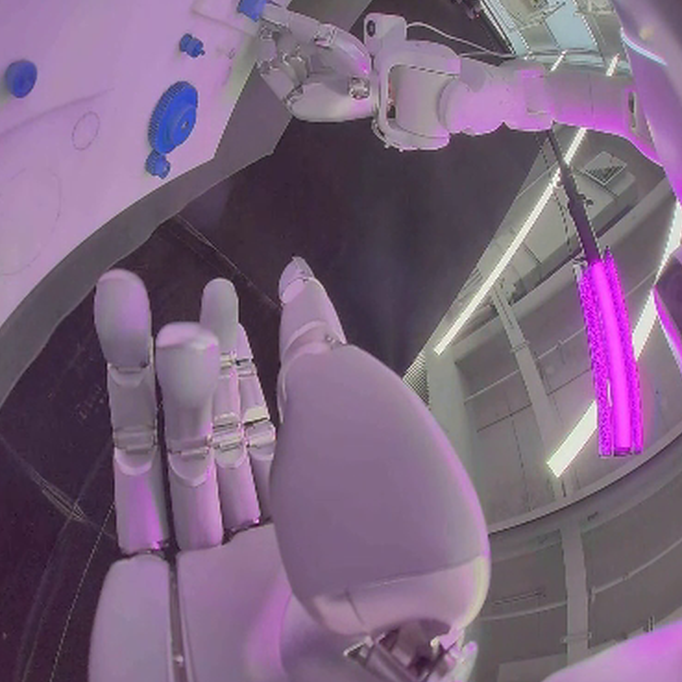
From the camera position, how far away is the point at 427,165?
41.58 inches

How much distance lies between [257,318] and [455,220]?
41.62 inches

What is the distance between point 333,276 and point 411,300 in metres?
0.45

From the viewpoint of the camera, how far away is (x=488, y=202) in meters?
1.20

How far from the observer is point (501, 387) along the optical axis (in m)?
2.56

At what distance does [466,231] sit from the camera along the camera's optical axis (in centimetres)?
124.0

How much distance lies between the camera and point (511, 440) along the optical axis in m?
2.25

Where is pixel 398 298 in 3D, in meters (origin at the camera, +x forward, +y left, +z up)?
(1.305, -0.302, 0.180)

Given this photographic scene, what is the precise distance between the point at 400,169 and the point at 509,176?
70.8cm

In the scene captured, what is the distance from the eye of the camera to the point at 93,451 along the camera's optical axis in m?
0.41

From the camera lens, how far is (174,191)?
0.28 meters

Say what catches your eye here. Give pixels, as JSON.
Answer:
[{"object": "board", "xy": [19, 172]}]

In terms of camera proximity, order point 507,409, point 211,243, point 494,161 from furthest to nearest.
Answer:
1. point 507,409
2. point 494,161
3. point 211,243

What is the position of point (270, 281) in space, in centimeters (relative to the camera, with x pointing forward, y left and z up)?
(98.6, 28.3, 19.7)

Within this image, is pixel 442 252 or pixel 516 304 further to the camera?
pixel 516 304

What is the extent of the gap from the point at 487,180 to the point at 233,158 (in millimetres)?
1290

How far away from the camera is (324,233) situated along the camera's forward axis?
1.07 metres

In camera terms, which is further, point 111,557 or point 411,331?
point 411,331
